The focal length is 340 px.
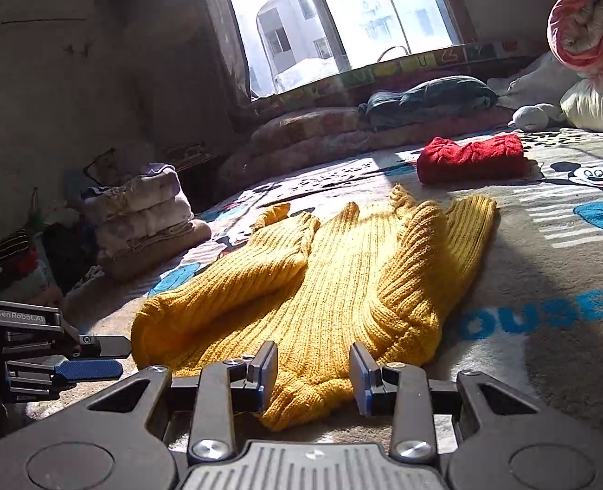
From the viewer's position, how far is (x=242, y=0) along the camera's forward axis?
1.775 meters

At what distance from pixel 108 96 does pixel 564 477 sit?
260.5 cm

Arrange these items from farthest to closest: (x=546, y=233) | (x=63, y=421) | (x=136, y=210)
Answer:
(x=136, y=210) → (x=546, y=233) → (x=63, y=421)

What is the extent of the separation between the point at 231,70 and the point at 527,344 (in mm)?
2004

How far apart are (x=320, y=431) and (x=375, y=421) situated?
0.103 feet

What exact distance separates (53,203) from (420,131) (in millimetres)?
1770

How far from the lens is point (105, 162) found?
73.44 inches

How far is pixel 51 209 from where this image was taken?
4.441 ft

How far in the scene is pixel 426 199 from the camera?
50.4 centimetres

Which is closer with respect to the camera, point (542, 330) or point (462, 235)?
point (542, 330)

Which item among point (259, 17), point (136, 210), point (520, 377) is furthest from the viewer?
point (259, 17)

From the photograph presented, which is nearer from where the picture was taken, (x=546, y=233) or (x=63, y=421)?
(x=63, y=421)

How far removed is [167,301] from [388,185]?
1.638 feet

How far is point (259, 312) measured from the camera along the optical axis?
11.61 inches

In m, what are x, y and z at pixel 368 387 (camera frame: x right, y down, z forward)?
(0.019, 0.040, 0.092)

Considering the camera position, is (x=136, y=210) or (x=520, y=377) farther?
(x=136, y=210)

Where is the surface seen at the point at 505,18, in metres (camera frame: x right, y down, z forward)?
(1.046, -1.216, 1.286)

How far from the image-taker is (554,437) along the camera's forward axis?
47mm

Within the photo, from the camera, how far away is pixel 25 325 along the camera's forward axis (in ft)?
0.522

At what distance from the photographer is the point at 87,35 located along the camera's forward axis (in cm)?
179.6

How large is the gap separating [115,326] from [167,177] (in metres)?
0.351

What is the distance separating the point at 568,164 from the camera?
0.458m

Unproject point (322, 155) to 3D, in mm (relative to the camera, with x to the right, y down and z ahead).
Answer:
(87, -383, 1447)
